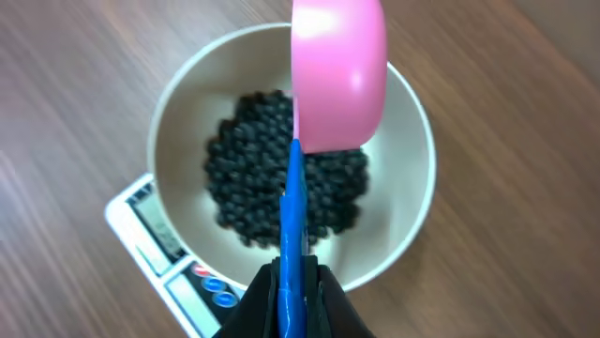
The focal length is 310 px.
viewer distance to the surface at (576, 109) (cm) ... 32.5
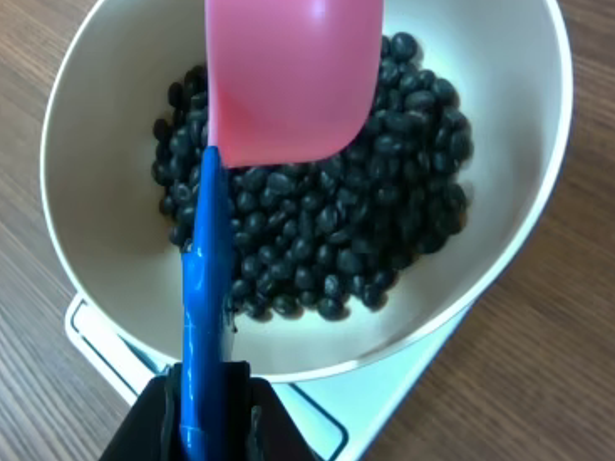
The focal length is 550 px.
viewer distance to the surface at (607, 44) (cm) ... 24.8
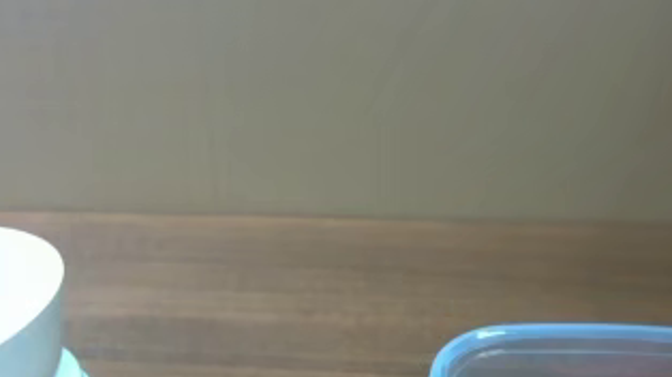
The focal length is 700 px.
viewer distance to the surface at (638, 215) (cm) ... 59.9
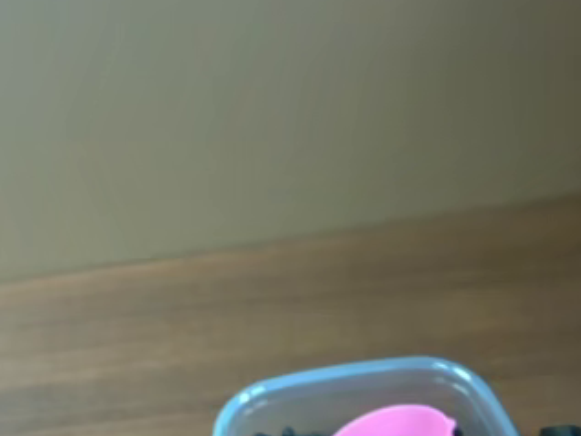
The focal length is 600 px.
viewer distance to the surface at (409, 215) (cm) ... 66.0
